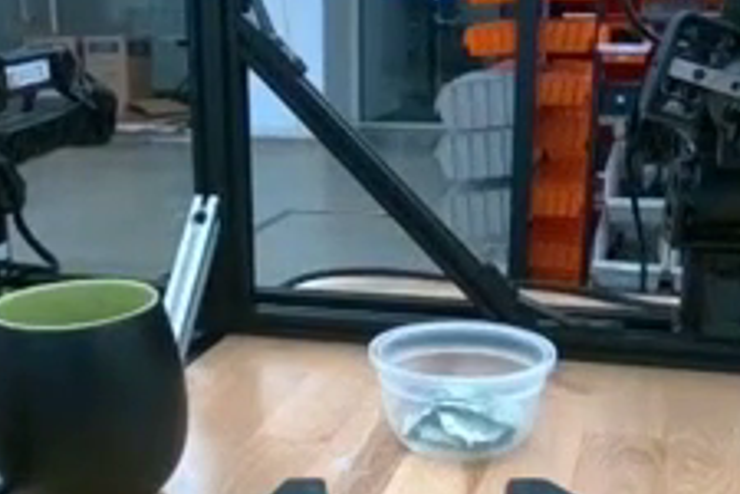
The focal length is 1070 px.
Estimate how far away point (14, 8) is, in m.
5.45
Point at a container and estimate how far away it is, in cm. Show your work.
Pixel: (452, 400)
Edge pixels: (383, 391), (541, 391)
Apparent size = 541 - 383 = 158 px
Real size ≈ 8.8 cm
Distance from the camera = focal length × real size / apparent size = 1070 × 8.8 / 158 = 59.6 cm
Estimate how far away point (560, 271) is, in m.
2.60
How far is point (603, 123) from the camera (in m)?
2.48
